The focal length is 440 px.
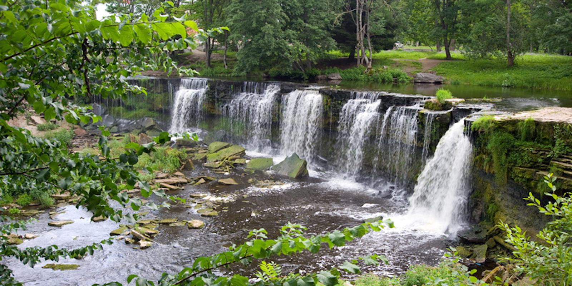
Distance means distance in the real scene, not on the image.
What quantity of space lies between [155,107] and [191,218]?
14.8m

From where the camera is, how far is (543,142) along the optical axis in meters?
10.3

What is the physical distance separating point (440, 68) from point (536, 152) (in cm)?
2264

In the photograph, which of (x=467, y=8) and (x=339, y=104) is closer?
(x=339, y=104)

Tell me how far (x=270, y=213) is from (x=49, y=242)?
5450mm

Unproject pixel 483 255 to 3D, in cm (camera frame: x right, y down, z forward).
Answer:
(435, 247, 966)

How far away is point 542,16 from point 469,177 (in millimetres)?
19265

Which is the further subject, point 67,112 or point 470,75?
point 470,75

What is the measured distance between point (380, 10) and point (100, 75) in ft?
97.5

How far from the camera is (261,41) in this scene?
2486 cm

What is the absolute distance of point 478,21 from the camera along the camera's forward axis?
102ft

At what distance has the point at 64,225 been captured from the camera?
36.7 ft

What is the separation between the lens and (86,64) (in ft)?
9.32

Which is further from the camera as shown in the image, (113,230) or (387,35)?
(387,35)

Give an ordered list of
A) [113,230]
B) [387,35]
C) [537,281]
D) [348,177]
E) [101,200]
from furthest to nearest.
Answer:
[387,35], [348,177], [113,230], [537,281], [101,200]

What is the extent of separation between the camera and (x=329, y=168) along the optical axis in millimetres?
17344

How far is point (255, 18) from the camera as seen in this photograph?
24.7m

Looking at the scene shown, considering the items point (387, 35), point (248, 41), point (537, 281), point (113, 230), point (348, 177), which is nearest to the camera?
point (537, 281)

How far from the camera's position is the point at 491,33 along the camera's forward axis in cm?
2927

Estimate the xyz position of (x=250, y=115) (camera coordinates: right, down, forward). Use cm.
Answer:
(-168, -132, 2091)

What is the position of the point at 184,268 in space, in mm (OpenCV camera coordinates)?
(-537, 666, 2330)

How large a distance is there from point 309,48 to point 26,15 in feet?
83.8

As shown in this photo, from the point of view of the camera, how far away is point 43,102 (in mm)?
2148
